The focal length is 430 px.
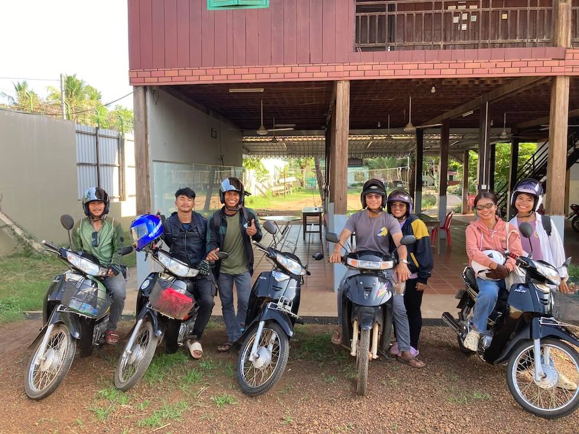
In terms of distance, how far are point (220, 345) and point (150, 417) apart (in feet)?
3.77

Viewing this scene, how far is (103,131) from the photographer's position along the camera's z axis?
1070 cm

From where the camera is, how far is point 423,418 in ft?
8.97

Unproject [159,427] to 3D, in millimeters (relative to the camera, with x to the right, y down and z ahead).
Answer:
(-805, 1300, 2639)

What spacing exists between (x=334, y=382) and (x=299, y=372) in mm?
312

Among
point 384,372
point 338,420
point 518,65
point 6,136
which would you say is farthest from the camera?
point 6,136

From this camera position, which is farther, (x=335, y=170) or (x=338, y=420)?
(x=335, y=170)

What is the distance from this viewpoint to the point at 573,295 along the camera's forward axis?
5.34 meters

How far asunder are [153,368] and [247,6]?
4.55 meters

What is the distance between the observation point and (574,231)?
12.2 m

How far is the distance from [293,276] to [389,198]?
3.29 feet

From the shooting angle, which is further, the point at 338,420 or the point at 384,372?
the point at 384,372

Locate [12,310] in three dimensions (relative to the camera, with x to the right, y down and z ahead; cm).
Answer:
(-311, 106, 480)

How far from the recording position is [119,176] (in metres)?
11.4

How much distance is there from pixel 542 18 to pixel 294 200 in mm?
19380

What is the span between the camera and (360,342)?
9.70 ft

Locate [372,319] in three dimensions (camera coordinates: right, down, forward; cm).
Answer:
(57, 70, 294)

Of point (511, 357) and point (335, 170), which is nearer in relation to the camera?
point (511, 357)

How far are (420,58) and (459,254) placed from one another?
4.41m

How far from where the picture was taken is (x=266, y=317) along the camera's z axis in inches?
118

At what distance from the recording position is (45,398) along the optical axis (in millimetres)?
2867

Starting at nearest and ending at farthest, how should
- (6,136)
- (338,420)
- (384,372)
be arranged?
(338,420) < (384,372) < (6,136)

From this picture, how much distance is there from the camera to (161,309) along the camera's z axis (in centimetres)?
305
